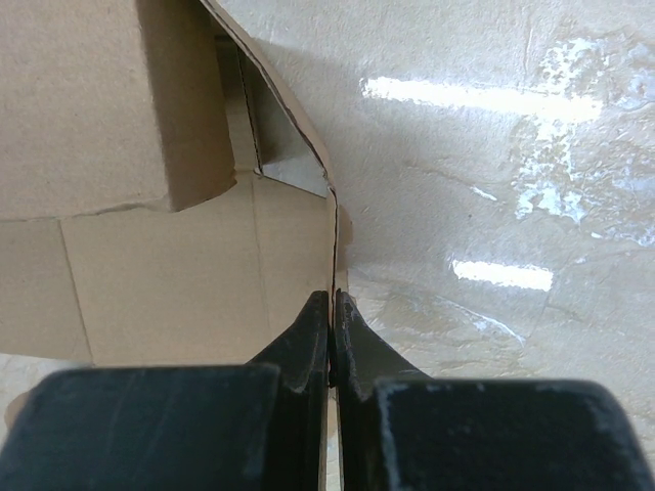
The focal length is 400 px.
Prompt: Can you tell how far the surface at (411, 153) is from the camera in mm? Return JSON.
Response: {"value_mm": 182}

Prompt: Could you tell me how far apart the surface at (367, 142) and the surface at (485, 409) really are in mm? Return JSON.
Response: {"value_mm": 165}

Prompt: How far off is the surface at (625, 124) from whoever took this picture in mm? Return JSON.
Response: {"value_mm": 166}

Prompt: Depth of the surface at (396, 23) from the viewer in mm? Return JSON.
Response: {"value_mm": 169}

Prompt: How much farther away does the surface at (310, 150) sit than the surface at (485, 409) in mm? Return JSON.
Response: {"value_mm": 157}

